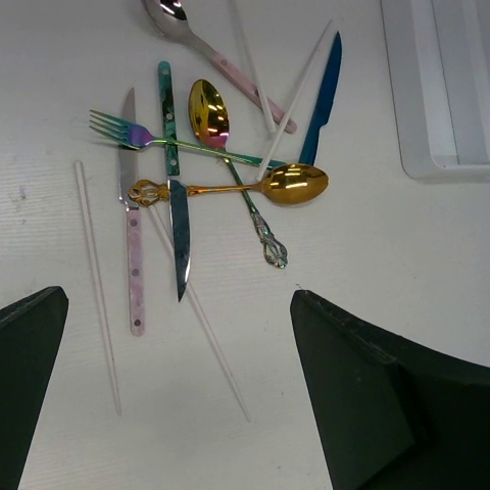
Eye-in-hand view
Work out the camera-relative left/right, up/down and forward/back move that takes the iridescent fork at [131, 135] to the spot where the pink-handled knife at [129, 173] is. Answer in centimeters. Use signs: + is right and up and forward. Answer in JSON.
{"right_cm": -0.2, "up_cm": -3.5, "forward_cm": 0.2}
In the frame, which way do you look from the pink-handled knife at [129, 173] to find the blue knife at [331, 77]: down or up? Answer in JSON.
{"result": "up"}
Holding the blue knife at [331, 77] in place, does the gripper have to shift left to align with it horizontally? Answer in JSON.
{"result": false}
